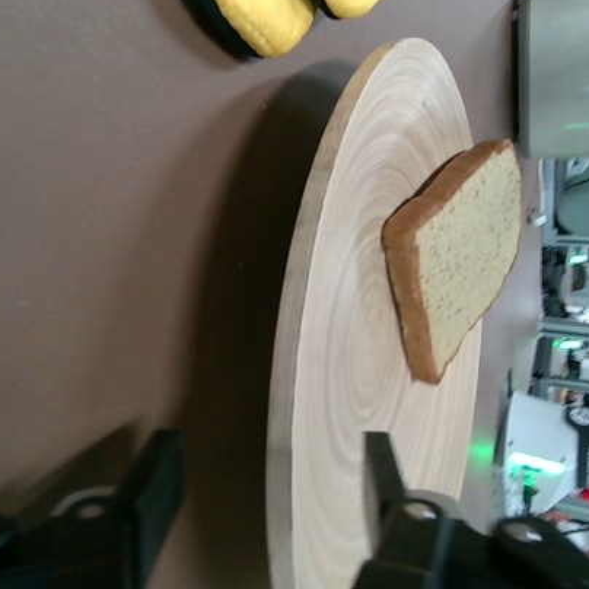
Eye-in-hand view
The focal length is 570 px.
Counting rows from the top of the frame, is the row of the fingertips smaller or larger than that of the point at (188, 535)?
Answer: smaller
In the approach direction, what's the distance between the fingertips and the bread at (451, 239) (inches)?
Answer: 5.1 in
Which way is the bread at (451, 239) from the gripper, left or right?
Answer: right
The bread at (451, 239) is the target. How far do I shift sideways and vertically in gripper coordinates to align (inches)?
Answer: right: 3.3 in, up: 2.1 in
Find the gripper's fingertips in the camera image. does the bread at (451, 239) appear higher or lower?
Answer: higher
